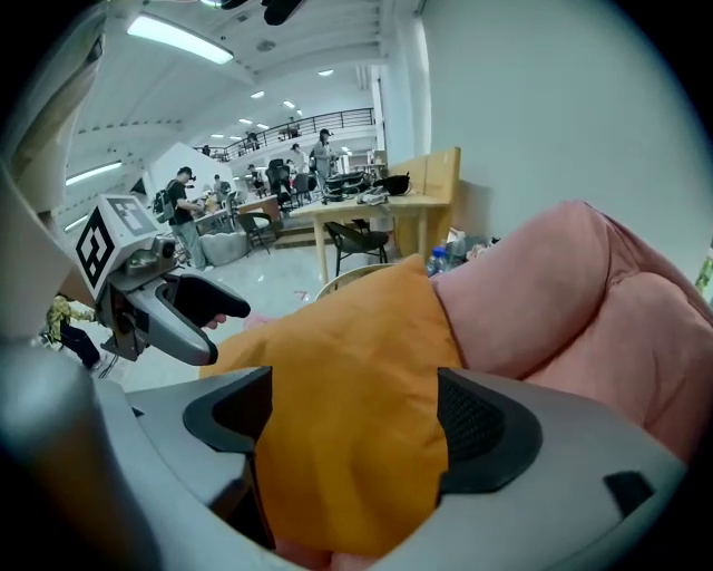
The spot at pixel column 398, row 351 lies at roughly 6.1 in from the camera.
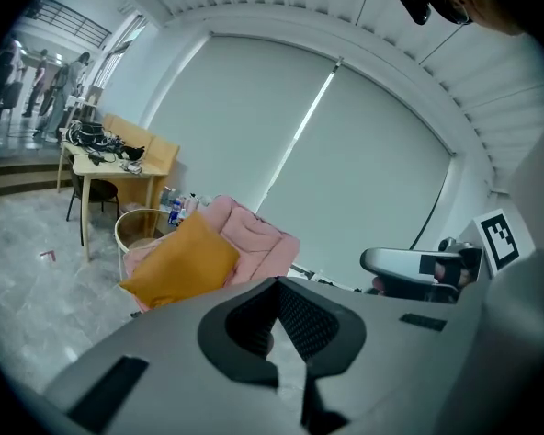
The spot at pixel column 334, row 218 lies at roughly 47.5 in from the camera.
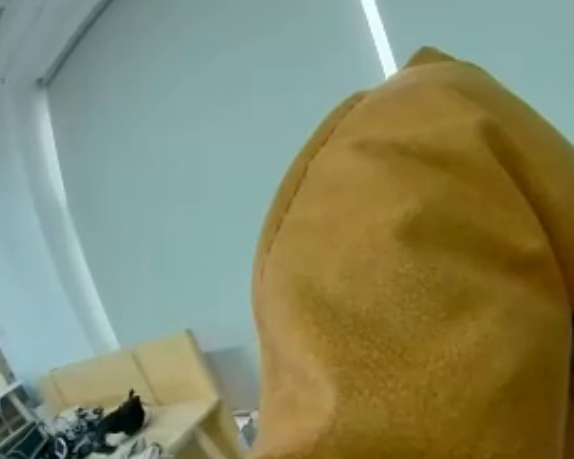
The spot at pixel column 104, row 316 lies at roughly 67.1 in from the camera.
